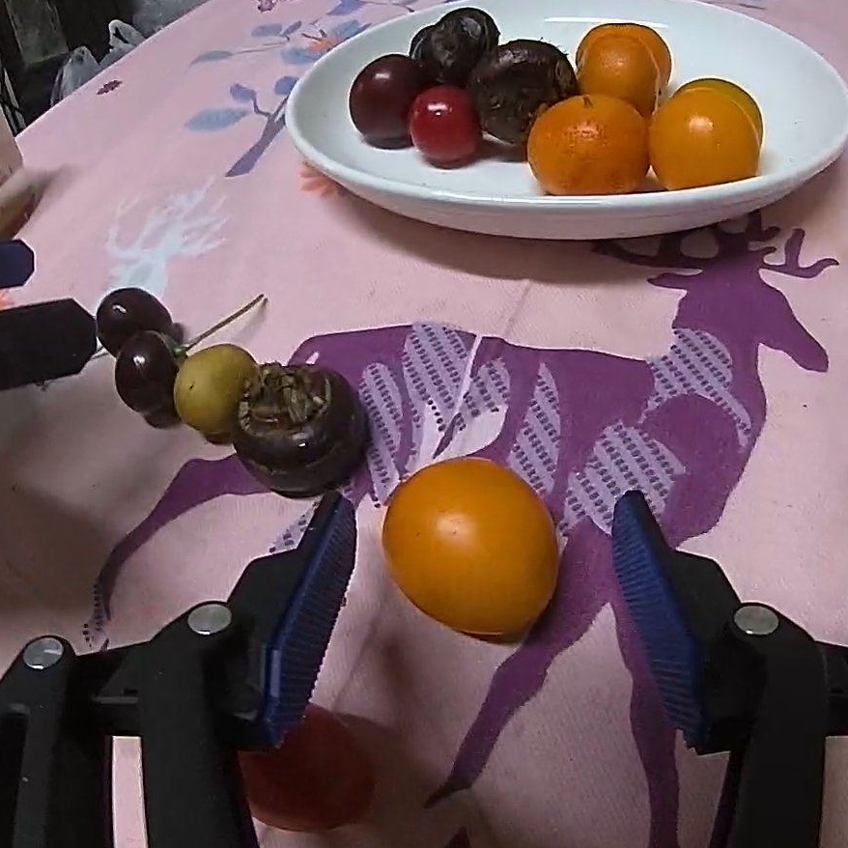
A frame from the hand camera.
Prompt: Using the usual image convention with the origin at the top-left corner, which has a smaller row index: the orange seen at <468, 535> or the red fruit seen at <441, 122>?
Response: the red fruit

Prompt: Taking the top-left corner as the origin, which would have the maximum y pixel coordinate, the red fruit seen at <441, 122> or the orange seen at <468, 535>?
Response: the orange

